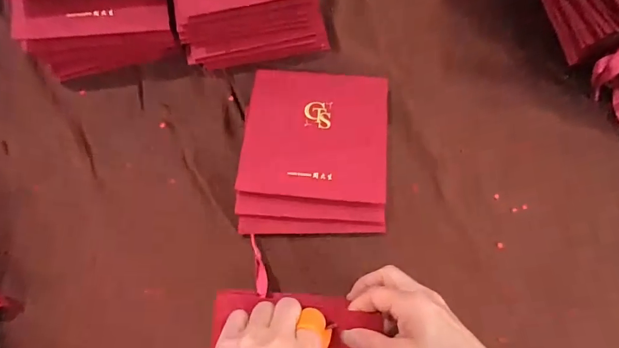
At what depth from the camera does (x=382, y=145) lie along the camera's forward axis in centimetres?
37.3

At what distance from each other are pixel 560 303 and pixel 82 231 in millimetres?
461

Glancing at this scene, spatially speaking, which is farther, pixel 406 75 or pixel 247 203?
pixel 406 75

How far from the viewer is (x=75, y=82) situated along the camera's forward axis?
16.74 inches

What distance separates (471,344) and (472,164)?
0.642ft

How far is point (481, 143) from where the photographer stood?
0.406 m

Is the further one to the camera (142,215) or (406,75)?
(406,75)

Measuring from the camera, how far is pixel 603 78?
0.400 metres

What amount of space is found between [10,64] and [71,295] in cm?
27.1

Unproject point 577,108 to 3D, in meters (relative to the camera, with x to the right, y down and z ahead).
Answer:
(0.298, -0.073, 0.427)

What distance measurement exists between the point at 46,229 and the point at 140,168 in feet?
0.336

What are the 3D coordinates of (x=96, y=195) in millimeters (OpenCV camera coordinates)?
(-213, 21, 386)

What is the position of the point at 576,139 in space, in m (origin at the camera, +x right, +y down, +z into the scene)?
(0.287, -0.037, 0.412)

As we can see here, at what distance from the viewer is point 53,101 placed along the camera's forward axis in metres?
0.420

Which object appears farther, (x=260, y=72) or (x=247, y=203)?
(x=260, y=72)

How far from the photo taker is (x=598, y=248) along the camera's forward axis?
1.230 feet

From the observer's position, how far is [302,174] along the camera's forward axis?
364mm

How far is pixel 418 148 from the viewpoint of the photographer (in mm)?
403

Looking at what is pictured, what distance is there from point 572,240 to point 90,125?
50.8cm

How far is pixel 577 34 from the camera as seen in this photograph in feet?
1.391

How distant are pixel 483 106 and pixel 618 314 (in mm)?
234
